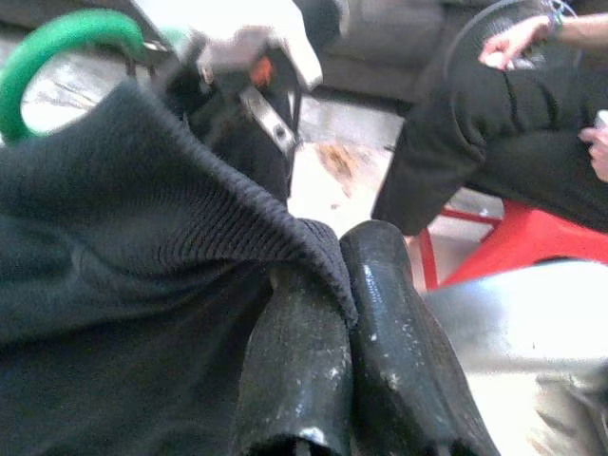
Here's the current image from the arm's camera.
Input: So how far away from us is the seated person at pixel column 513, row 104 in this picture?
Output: 582 mm.
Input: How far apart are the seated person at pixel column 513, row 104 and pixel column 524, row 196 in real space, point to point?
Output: 165 mm.
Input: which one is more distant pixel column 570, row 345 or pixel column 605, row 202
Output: Pixel column 605, row 202.
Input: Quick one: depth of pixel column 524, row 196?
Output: 653 mm.
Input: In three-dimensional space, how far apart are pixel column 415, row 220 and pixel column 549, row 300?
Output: 429 mm.
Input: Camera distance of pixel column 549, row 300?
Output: 285 mm.
